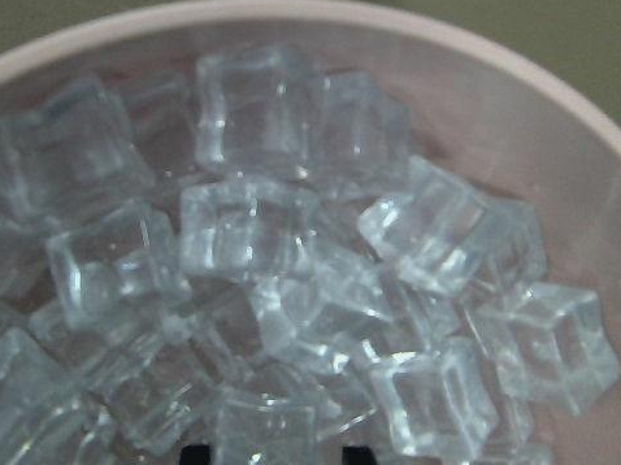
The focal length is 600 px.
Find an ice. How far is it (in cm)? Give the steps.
Pixel: (541, 331)
Edge pixels: (498, 367), (604, 333)
Span in the image = sqrt((604 - 498)**2 + (367 - 333)**2) = 111 px
Real span ~ 2.6 cm
Depth = focal length * real span / span in the image = 600 * 2.6 / 111 = 14.1 cm
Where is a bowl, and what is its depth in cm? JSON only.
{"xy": [494, 120], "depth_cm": 11.9}
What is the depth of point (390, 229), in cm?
13.9
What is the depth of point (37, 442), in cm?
13.8
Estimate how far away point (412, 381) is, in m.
0.150
